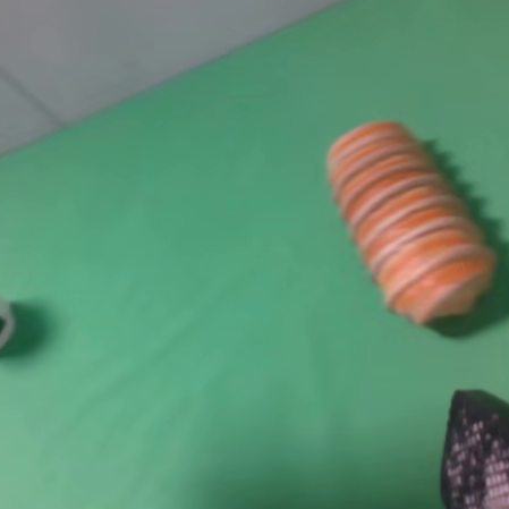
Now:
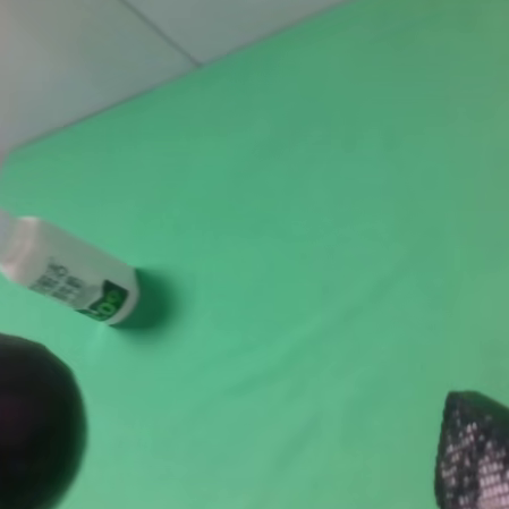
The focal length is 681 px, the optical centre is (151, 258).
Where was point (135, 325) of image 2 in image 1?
[10, 353]
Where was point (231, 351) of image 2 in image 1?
[105, 361]
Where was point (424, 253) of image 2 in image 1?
[261, 261]
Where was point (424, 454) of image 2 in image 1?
[270, 415]
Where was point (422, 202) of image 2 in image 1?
[257, 223]
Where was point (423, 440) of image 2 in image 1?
[268, 405]
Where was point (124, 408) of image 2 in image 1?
[2, 428]
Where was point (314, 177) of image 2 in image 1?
[170, 211]
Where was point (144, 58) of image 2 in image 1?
[14, 119]
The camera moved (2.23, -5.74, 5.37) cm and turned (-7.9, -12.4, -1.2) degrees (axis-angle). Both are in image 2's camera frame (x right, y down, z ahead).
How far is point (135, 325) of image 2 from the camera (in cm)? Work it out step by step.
Match in image 1: (10, 353)
Lens distortion: small
With the camera's turn undone = (10, 353) rotated by (7.9, 12.4, 1.2) degrees = (159, 256)
Parallax in y = 256 - 325 = -69 px
Pixels from centre = 256 - 258 = -2 px
Depth = (focal length * move down - pixels from centre * move ahead) / parallax = (681 * (-5.74) - (-2) * 5.37) / (-69) = (-3908.94 - (-10.74)) / (-69) = -3898.2 / (-69) = 56.5 cm
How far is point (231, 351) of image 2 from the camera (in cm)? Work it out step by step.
Match in image 1: (105, 361)
Lens distortion: small
With the camera's turn undone = (105, 361) rotated by (7.9, 12.4, 1.2) degrees = (252, 267)
Parallax in y = 267 - 351 = -84 px
Pixels from centre = 267 - 258 = 9 px
Depth = (focal length * move down - pixels from centre * move ahead) / parallax = (681 * (-5.74) - 9 * 5.37) / (-84) = (-3908.94 - 48.33) / (-84) = -3957.27 / (-84) = 47.1 cm
